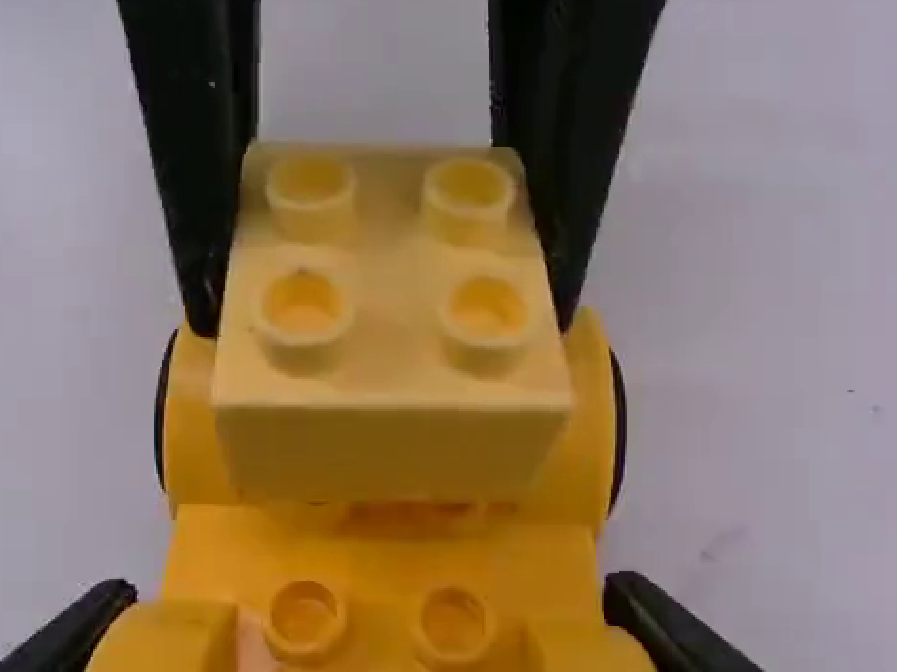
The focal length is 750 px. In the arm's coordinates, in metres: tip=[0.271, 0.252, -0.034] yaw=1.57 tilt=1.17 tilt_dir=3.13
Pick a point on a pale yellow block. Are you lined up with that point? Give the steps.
Pale yellow block: at (395, 444)
Going straight down, the gripper lands at: (375, 619)
Error right in the picture ≈ 0.001 m
Error up in the picture ≈ 0.003 m
Picture right, in the arm's axes = (cos(yaw), sin(yaw)) = (cos(1.57), sin(1.57)) = (0.001, 1.000)
Picture up, in the arm's axes = (-sin(yaw), cos(yaw)) = (-1.000, 0.001)
Move = error right × picture right + error up × picture up = 0.001 × (0.001, 1.000) + 0.003 × (-1.000, 0.001) = (-0.003, 0.001) m
New position = tip + move = (0.271, 0.252) + (-0.003, 0.001) = (0.268, 0.253) m
Distance to move = √((-0.003)² + 0.001²) = 0.003 m
Lined up (within 0.02 m)? 0.003 < 0.02, so yes
